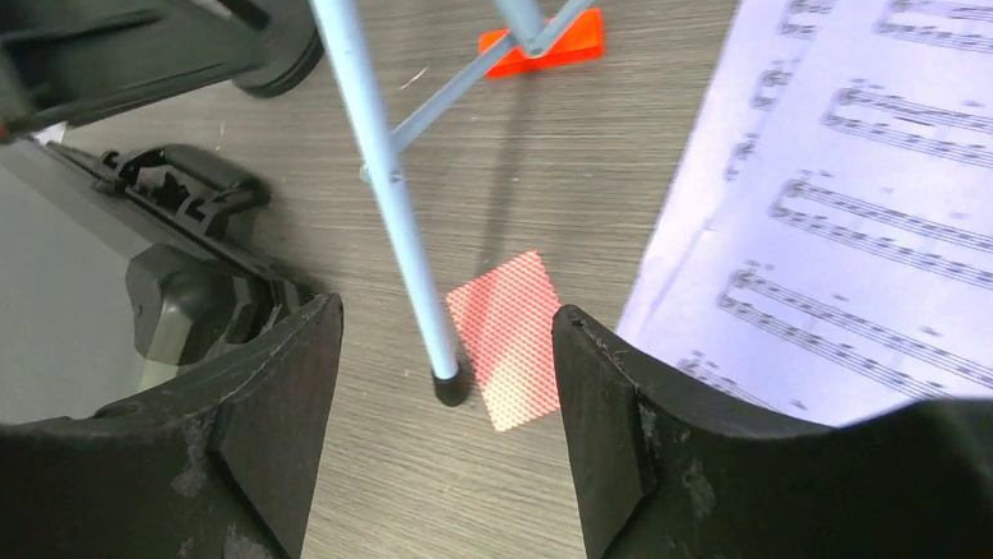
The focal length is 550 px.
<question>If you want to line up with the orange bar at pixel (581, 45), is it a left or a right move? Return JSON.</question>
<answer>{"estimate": "right"}</answer>
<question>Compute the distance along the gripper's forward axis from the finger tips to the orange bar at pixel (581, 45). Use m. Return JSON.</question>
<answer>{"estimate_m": 0.220}</answer>
